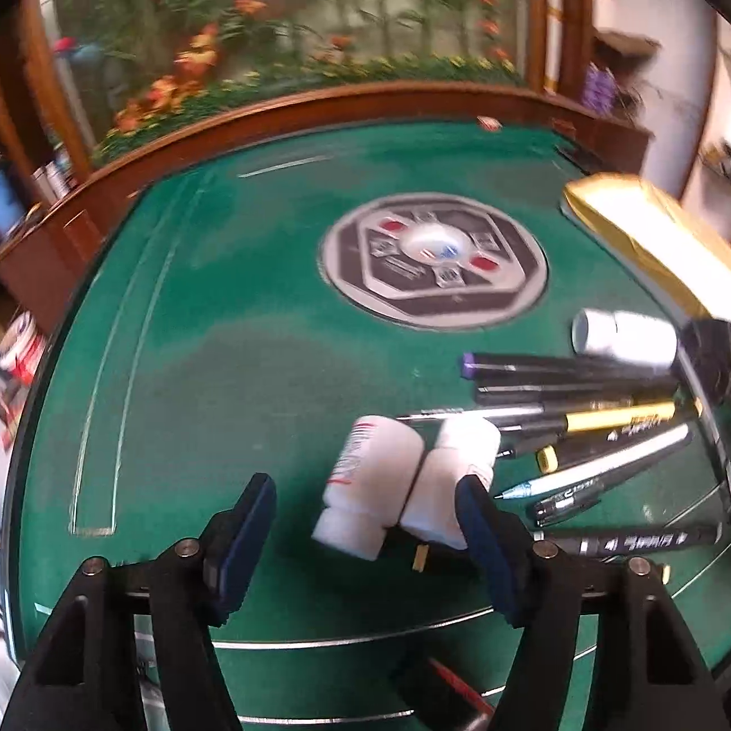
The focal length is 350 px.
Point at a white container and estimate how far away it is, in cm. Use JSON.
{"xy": [370, 478], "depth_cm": 13.8}
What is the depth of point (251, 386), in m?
0.208
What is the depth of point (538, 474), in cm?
16.1
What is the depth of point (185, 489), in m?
0.174
